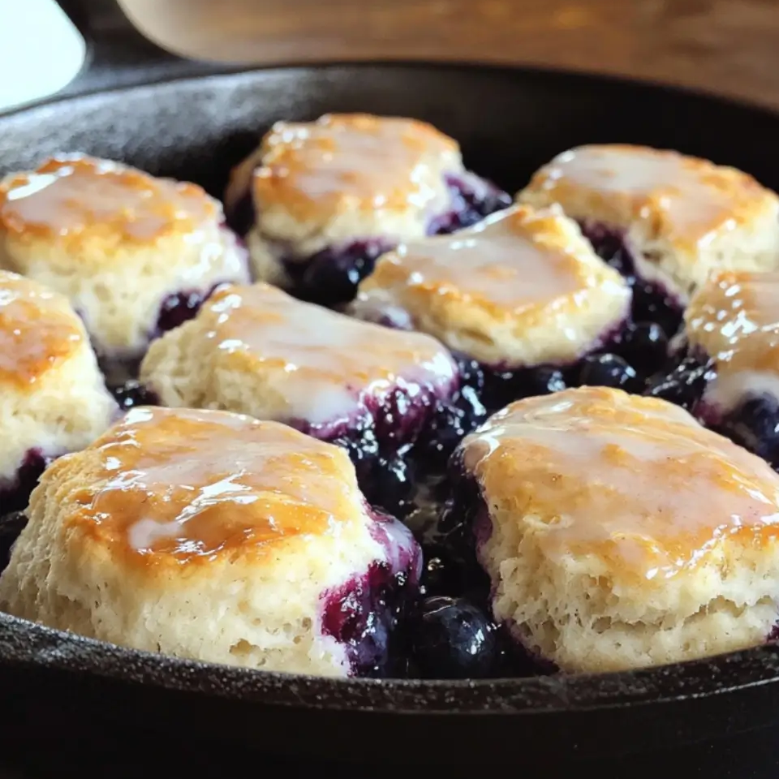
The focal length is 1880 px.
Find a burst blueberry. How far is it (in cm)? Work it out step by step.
Location: (453, 640)
Opposite edges: (414, 616), (493, 665)
Apparent size = sqrt((493 - 414)**2 + (665 - 616)**2) = 93 px
True size ~ 1.6 cm
Distance from the camera = focal length * true size / apparent size = 1880 * 1.6 / 93 = 32.3 cm
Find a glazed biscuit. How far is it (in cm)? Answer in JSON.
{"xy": [635, 532], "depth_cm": 31.1}
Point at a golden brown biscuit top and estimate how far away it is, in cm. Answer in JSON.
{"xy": [632, 482], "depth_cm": 32.4}
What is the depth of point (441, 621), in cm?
31.5
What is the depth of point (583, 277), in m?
0.412
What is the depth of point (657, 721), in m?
0.265
